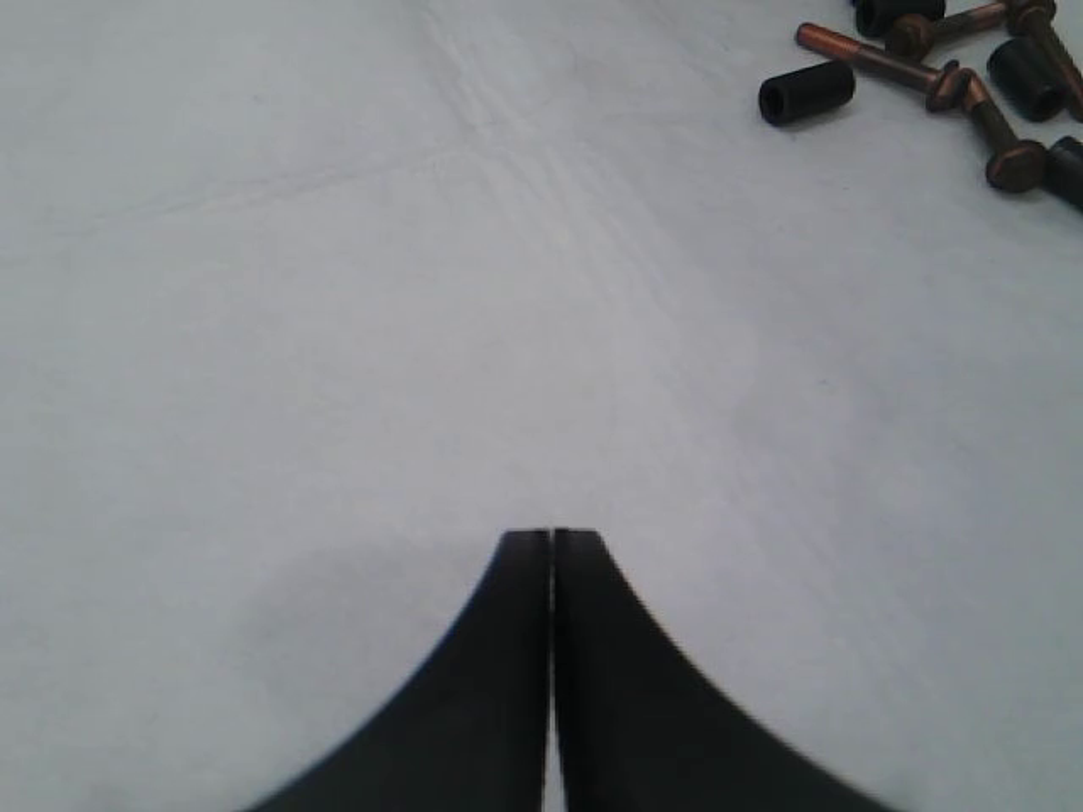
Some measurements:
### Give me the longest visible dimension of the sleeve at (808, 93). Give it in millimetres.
39mm.

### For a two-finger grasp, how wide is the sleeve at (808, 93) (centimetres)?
1.9cm.

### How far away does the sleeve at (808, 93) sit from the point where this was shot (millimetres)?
330mm.

